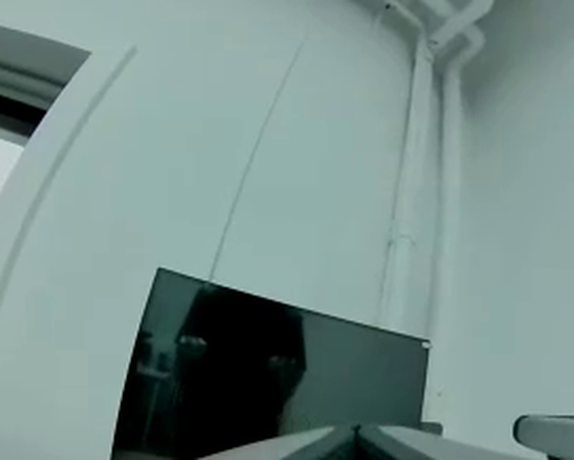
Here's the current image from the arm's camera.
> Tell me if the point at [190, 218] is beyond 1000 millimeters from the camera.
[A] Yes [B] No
[B]
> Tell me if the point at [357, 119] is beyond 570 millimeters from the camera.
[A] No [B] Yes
[B]
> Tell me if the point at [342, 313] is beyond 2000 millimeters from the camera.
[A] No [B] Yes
[A]
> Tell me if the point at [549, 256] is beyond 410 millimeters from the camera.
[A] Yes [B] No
[A]
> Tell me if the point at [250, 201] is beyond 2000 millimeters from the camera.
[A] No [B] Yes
[A]
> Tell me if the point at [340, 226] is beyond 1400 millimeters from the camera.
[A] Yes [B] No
[B]
